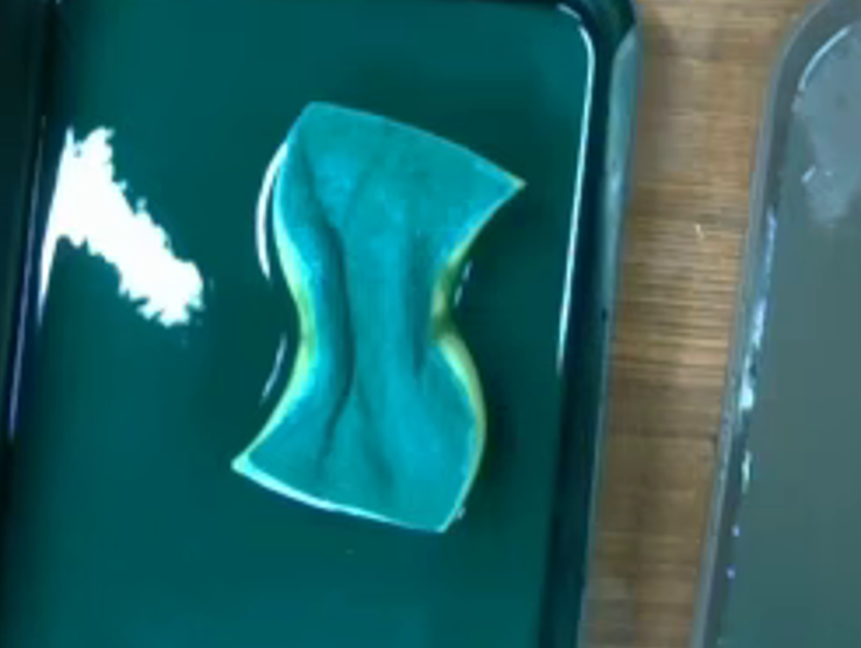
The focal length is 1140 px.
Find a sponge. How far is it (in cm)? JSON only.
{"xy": [365, 450], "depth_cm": 32.7}
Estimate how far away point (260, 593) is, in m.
0.354
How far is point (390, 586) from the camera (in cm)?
35.4
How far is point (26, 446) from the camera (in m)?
0.356
